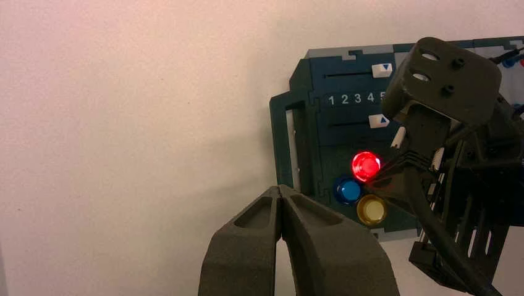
From the lens, the larger yellow button is about 281mm away.
To fit around the larger yellow button, the fingers should spread 30mm.
